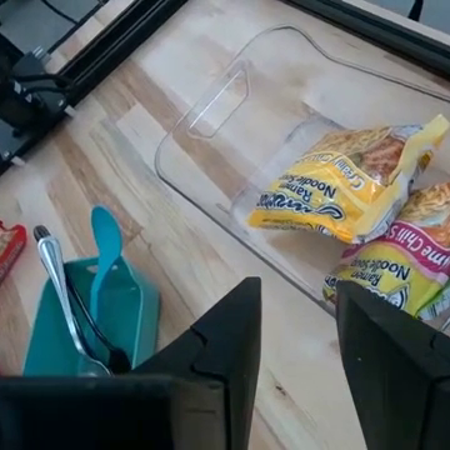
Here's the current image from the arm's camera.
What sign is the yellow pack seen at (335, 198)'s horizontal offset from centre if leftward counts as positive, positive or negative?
Negative
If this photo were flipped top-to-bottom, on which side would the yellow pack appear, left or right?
Right
